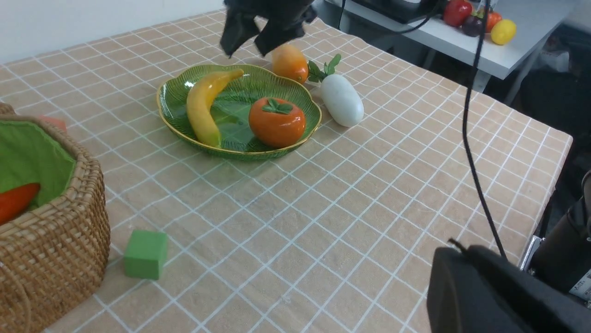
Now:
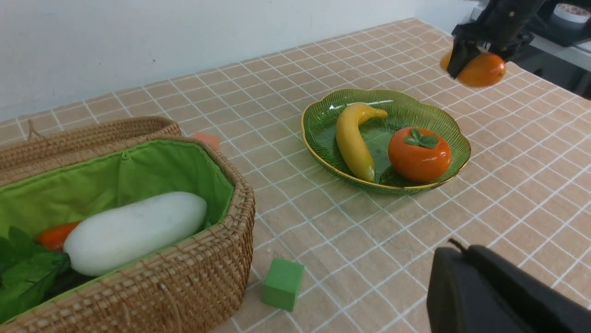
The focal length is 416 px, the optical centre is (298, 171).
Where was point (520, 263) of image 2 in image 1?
[367, 207]
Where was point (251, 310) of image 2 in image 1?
[114, 285]
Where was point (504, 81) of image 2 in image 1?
[352, 55]
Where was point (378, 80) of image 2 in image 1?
[237, 57]
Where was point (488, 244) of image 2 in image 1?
[341, 194]
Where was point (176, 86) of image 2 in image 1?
[12, 71]
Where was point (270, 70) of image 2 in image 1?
[122, 50]
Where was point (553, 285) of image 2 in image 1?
[394, 221]
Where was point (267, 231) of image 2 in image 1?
[127, 209]
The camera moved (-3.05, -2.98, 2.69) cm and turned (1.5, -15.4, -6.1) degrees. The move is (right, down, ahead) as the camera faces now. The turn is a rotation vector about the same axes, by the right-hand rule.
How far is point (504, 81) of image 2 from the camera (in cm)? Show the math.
In image 1: (352, 55)
Lens distortion: small
With the camera's turn undone = (352, 55) rotated by (-1.5, 15.4, 6.1) degrees = (485, 71)
Parallax in x = 485 - 504 = -19 px
Pixels from centre = 485 - 298 = 187 px
Depth = (focal length * move right - pixels from centre * move ahead) / parallax = (416 * (-3.05) - 187 * 2.69) / (-19) = (-1268.8 - 503.03) / (-19) = -1771.83 / (-19) = 93.3 cm
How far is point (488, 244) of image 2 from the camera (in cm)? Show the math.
In image 1: (341, 194)
Lens distortion: small
With the camera's turn undone = (341, 194) rotated by (-1.5, 15.4, 6.1) degrees = (457, 218)
Parallax in x = 457 - 488 = -31 px
Pixels from centre = 457 - 298 = 159 px
Depth = (focal length * move right - pixels from centre * move ahead) / parallax = (416 * (-3.05) - 159 * 2.69) / (-31) = (-1268.8 - 427.71) / (-31) = -1696.51 / (-31) = 54.7 cm
